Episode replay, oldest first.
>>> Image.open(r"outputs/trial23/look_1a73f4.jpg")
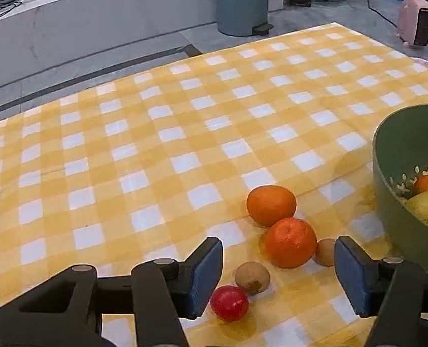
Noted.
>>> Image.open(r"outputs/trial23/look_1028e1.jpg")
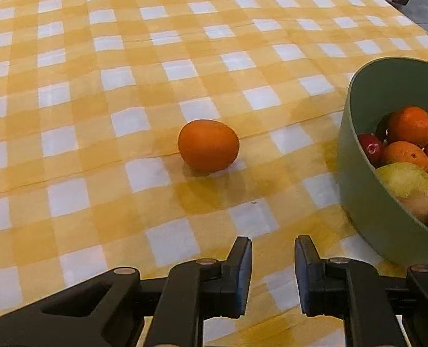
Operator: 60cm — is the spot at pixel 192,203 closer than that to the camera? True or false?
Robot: true
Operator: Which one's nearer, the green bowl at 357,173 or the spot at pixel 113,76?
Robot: the green bowl at 357,173
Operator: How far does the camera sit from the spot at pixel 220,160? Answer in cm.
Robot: 27.4cm
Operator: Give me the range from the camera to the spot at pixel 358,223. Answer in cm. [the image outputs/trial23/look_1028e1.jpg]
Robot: 25.3cm
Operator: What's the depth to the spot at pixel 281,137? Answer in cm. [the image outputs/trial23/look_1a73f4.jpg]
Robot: 45.0cm
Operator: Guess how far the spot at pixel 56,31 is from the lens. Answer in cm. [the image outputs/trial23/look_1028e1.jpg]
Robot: 37.7cm
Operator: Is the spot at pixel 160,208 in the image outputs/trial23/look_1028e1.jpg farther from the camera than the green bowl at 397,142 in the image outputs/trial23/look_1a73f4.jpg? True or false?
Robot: false
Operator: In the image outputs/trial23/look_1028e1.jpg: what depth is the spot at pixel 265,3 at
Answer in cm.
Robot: 46.0cm
